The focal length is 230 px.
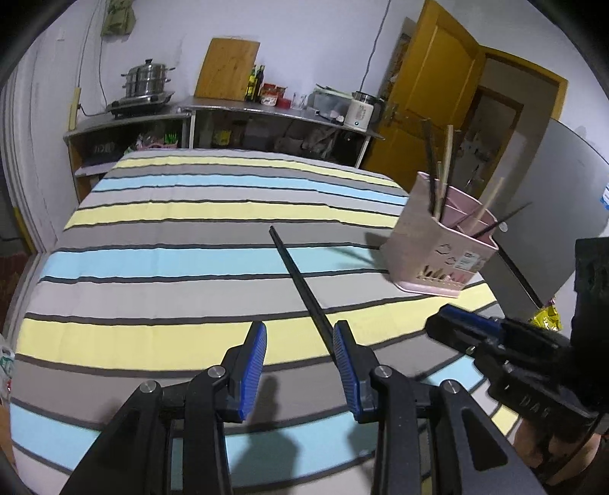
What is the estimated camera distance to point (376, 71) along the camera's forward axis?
48.98 inches

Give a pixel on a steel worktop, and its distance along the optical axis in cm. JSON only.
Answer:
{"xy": [266, 108], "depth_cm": 106.9}

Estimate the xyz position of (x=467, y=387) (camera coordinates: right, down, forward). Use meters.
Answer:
(0.206, 0.150, 0.207)

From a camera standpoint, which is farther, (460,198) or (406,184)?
(406,184)

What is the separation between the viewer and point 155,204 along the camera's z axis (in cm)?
29.7

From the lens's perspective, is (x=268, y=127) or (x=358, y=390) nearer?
(x=358, y=390)

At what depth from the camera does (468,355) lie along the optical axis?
0.111 meters

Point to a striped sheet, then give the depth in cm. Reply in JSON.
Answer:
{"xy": [213, 266], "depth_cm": 24.9}

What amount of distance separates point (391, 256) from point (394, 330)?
0.398ft

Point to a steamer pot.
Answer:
(148, 78)

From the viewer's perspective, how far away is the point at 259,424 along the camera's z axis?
0.492ft

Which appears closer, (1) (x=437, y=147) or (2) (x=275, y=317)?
(2) (x=275, y=317)

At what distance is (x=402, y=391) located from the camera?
2.55 inches

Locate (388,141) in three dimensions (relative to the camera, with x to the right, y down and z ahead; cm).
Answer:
(60.1, -86.3, 137.2)

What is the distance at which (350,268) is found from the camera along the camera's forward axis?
30.5cm

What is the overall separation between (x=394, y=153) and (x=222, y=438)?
5.904 ft

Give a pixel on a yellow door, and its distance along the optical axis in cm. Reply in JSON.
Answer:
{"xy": [430, 95], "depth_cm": 113.6}

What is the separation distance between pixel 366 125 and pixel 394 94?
1.134 feet

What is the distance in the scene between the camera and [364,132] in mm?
1168

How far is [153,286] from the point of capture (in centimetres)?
20.8

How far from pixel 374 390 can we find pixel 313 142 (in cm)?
166.0
